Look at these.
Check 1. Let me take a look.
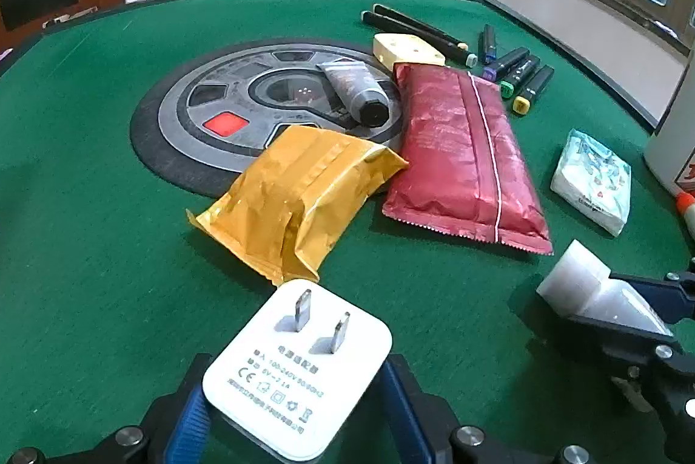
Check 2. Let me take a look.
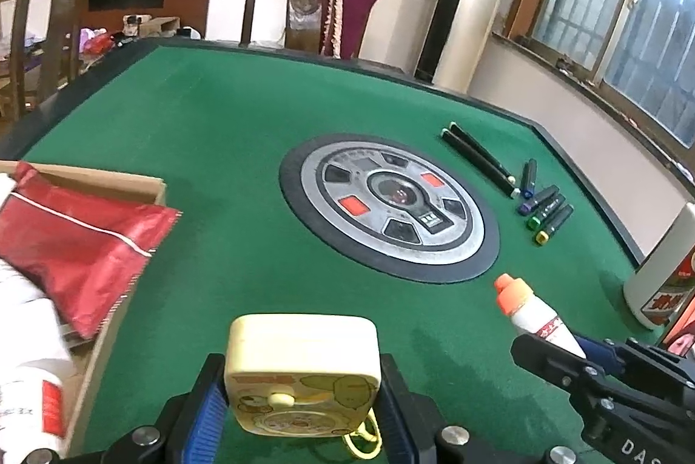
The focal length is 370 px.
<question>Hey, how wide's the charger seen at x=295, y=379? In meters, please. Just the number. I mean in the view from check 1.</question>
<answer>0.039</answer>
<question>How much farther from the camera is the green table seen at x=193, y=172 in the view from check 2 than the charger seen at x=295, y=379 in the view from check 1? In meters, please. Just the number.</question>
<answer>0.225</answer>
